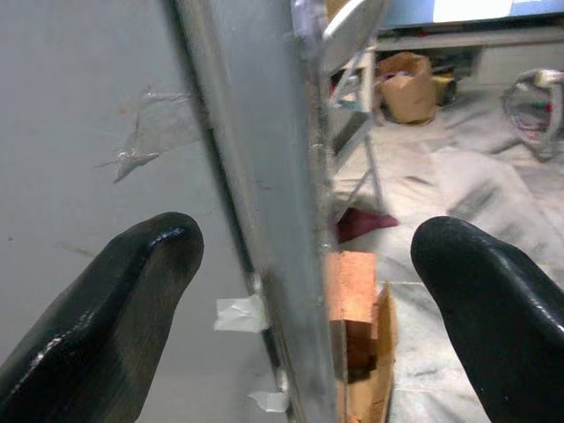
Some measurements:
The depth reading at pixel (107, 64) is 5.2 inches.
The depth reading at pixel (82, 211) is 7.1 inches.
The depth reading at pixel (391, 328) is 34.2 inches.
